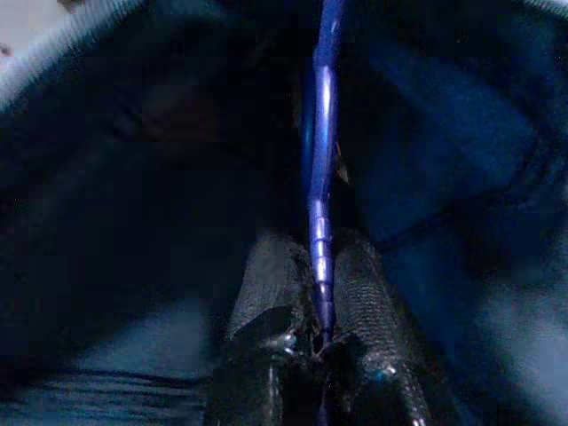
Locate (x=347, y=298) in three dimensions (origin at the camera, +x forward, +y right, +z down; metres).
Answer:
(0.065, 0.012, 0.016)

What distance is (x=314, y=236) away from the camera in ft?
0.26

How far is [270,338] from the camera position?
0.06 metres

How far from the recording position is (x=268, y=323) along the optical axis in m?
0.06

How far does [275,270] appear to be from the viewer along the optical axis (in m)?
0.07

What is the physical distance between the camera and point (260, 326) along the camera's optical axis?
60 mm

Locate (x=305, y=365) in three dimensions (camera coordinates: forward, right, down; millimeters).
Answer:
(58, 4, 26)

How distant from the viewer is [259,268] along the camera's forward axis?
0.07 meters

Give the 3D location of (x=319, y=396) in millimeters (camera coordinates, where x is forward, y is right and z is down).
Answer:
(61, 7, 32)

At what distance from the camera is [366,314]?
6.1cm

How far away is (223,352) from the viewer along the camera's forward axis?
6.1cm

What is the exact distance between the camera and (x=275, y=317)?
0.06 metres

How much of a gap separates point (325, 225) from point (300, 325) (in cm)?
2.6
